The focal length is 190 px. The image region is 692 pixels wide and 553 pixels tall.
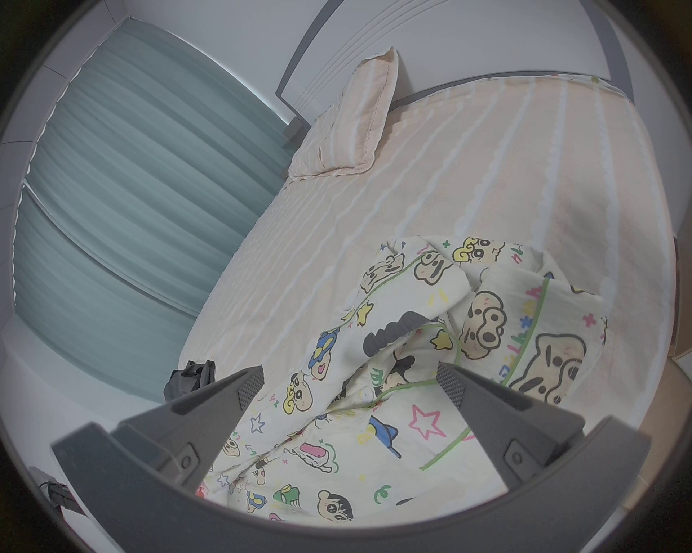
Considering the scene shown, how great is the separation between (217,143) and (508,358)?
172.5 centimetres

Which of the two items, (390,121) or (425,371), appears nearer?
(425,371)

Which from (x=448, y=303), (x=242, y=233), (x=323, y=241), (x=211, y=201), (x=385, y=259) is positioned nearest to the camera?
(x=448, y=303)

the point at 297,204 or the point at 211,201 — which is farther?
the point at 211,201

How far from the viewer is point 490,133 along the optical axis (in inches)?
8.12

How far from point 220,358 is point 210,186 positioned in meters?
1.28

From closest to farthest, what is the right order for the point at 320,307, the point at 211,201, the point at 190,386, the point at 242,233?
the point at 320,307 < the point at 190,386 < the point at 211,201 < the point at 242,233

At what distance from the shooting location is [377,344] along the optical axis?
4.83 inches

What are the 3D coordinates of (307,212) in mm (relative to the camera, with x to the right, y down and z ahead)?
(-106, -183, 507)

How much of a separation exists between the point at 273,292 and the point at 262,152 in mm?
1397

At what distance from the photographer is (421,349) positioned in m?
0.14

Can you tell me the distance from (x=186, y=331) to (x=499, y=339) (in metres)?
2.08

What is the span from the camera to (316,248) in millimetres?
365

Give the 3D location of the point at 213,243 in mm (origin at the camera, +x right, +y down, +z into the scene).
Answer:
(-1036, -263, 1265)

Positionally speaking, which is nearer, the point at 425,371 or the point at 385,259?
the point at 425,371

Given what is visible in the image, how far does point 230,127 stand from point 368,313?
1679 millimetres

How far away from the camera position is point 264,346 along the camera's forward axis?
0.32m

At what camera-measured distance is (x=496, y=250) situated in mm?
140

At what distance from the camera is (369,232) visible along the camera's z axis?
0.28m

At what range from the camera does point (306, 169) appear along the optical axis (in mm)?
680

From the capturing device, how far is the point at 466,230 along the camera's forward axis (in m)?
0.18

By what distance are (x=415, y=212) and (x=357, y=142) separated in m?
0.32

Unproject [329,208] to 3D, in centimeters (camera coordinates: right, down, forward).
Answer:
(-3.7, -16.0, 42.0)
